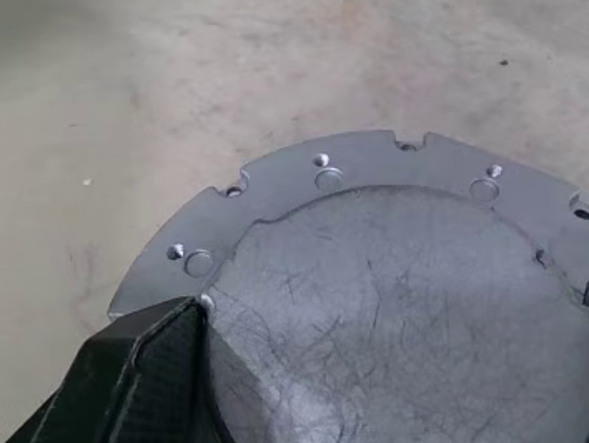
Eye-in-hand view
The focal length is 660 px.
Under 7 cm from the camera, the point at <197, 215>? no
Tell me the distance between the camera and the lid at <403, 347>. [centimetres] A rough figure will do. 9 cm
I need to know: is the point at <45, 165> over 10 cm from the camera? yes
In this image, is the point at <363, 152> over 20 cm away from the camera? no
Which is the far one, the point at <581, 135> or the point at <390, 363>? the point at <581, 135>
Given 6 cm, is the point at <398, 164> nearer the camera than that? no
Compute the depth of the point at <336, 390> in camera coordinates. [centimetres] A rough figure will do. 9 cm
